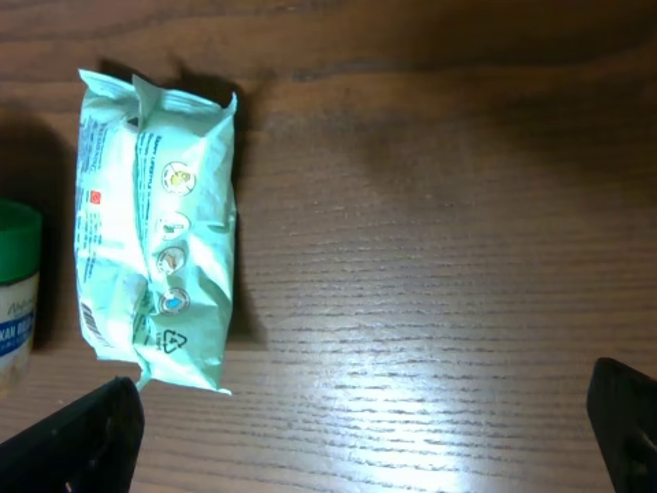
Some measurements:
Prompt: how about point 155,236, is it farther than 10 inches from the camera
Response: No

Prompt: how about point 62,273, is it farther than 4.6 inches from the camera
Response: Yes

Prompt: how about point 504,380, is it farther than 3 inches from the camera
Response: Yes

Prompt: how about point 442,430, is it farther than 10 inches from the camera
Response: No

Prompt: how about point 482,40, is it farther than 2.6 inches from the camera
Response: Yes

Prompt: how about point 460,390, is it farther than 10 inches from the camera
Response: No

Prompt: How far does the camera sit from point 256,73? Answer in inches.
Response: 7.1 inches

